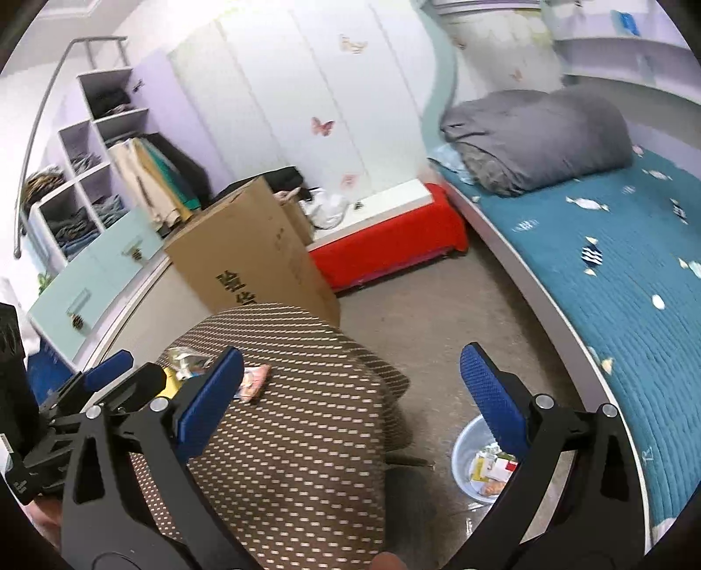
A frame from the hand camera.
<question>Check the photo: how much farther is the spot at column 451, row 329 than the light blue bin located at column 476, row 461?</question>
<answer>488 millimeters</answer>
<question>Hey, which is nearer the camera, the pink wrapper located at column 256, row 379 or the spot at column 368, row 310?</question>
<answer>the pink wrapper located at column 256, row 379</answer>
<question>The spot at column 210, row 457 nearer to the lens than the spot at column 409, row 344? (yes/no)</question>
<answer>yes</answer>
<question>Which lies at the greater depth: the spot at column 234, row 328 or the spot at column 358, row 58?</question>
<answer>the spot at column 358, row 58</answer>
<question>How far does the spot at column 430, row 118 lie from the point of view of this shot?</question>
<answer>1272 millimeters</answer>
